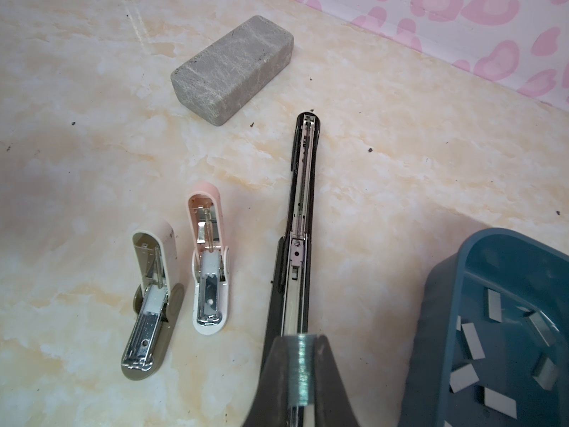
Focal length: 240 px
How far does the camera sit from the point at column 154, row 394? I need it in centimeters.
18.2 cm
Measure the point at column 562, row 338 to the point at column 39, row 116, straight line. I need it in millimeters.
565 mm
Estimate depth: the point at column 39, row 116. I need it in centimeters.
27.4 cm
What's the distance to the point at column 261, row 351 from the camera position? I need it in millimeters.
197 mm
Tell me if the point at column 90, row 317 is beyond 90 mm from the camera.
Yes
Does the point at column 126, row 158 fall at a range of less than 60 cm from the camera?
Yes
